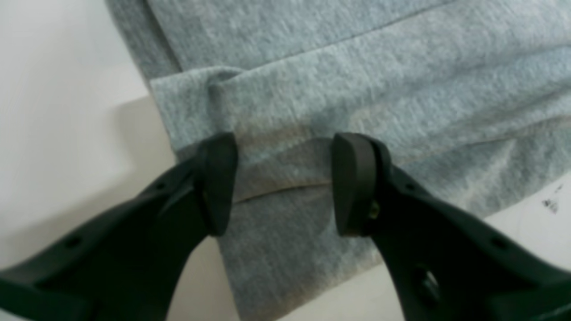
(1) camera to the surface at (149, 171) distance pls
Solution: 11.8 cm
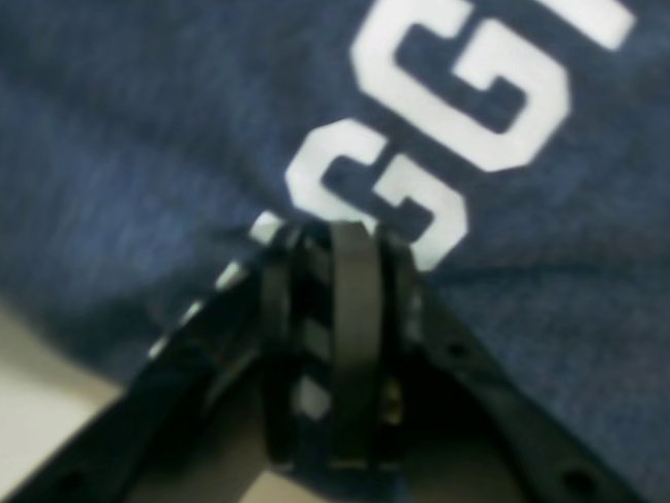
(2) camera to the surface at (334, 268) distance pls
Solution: 9.5 cm
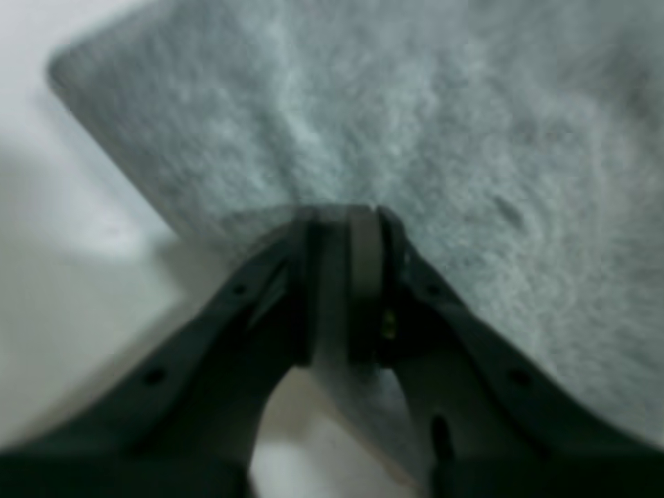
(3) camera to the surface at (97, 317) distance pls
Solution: 13.0 cm
